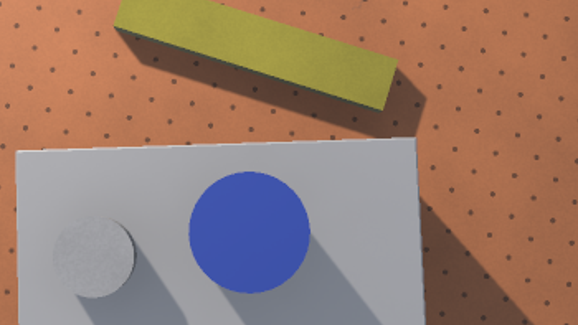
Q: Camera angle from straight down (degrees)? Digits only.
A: 6
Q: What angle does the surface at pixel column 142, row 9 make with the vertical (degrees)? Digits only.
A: 90
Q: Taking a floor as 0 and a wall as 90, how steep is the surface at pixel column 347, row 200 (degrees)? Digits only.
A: 0
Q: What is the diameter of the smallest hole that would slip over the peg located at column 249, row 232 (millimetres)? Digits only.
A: 27
